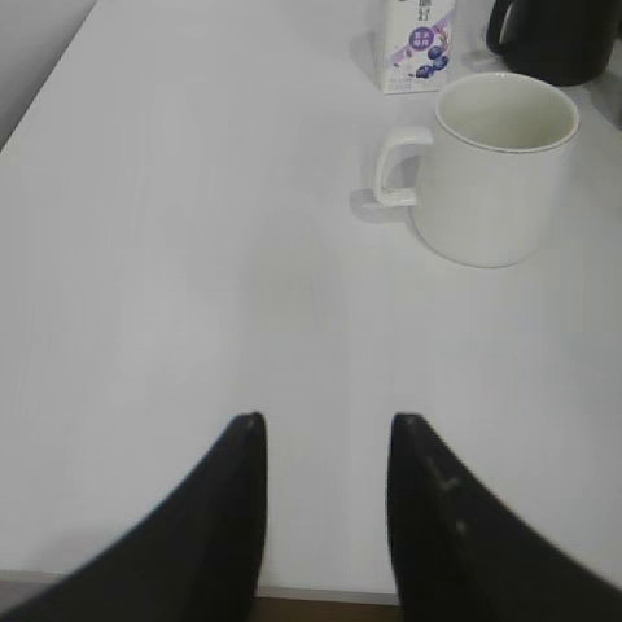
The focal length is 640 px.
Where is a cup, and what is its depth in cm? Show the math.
Location: (485, 197)
Edges: (433, 249), (523, 77)
Span in the image = √((523 - 433)² + (249 - 77)²) = 194 px
Actual span ≈ 11.6 cm
Depth = focal length · actual span / span in the image = 640 · 11.6 / 194 = 38.3 cm
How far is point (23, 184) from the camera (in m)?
0.46
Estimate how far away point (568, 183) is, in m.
0.45
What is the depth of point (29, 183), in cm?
45.6
